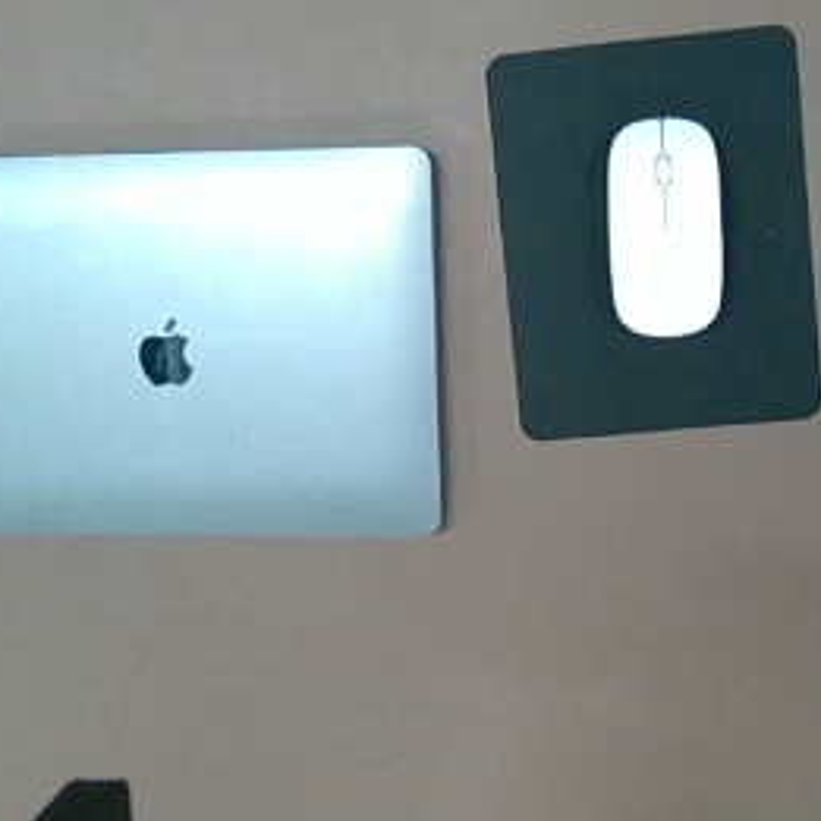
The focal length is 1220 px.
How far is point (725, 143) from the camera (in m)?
0.645
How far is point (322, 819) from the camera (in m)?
0.705
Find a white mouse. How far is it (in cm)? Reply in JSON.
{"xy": [665, 215], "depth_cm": 63.6}
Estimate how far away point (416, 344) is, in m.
0.660
